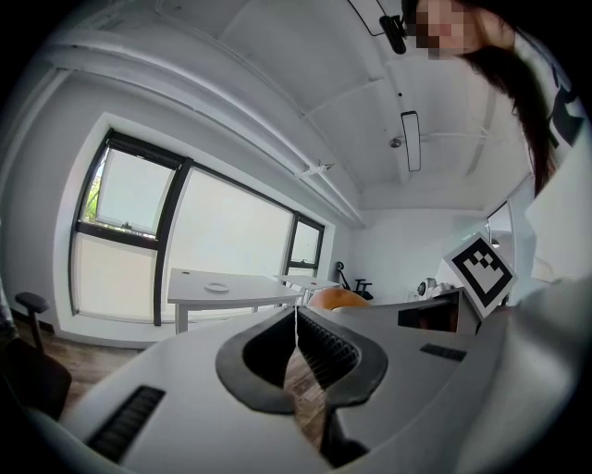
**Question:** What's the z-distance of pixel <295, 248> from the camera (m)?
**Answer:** 2.35 metres

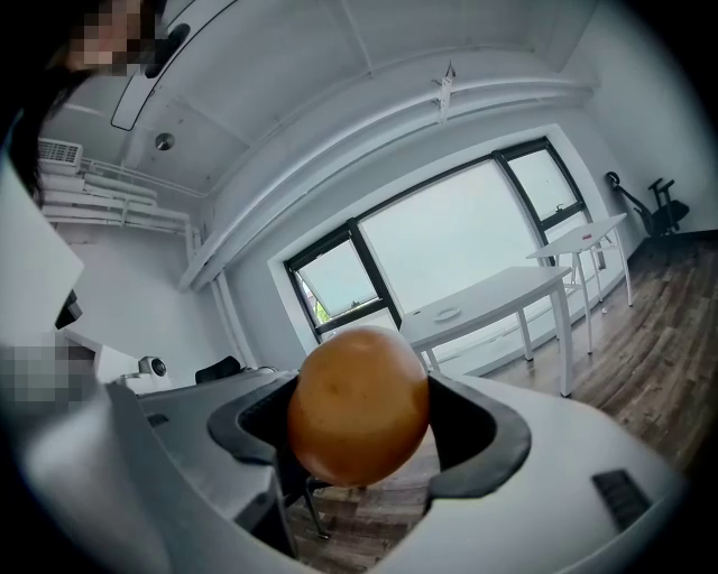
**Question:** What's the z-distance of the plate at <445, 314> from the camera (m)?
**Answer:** 0.82 metres

